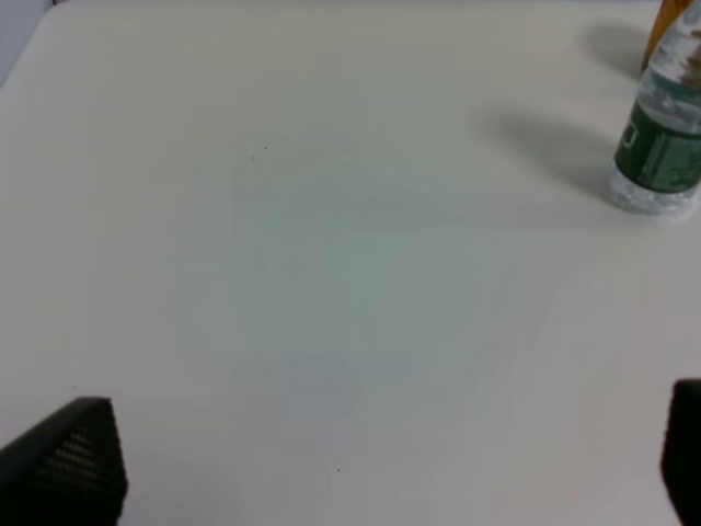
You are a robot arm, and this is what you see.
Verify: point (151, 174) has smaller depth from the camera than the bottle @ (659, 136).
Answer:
No
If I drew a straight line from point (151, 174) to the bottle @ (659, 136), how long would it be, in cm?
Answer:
A straight line from point (151, 174) to the bottle @ (659, 136) would be 35.1 centimeters long.
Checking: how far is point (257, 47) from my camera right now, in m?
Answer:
The estimated depth of point (257, 47) from the camera is 0.599 meters.
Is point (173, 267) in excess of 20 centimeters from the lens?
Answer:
Yes
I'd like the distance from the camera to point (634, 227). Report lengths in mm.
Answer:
The z-distance from the camera to point (634, 227) is 461 millimeters.
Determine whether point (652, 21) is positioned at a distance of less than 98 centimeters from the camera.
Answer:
Yes
